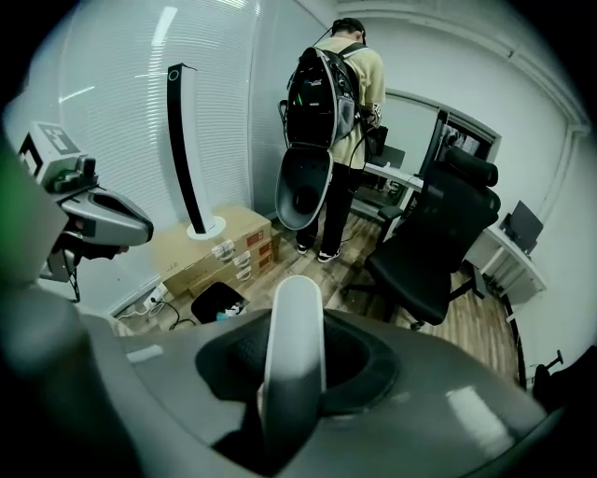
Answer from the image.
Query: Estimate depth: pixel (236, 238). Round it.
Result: I'd say 31 in.
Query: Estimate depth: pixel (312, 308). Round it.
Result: I'd say 4 in.
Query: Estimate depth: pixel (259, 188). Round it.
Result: I'd say 52 in.
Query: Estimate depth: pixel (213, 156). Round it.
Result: I'd say 32 in.
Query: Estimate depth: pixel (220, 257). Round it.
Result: I'd say 29 in.
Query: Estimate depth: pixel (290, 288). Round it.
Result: I'd say 4 in.
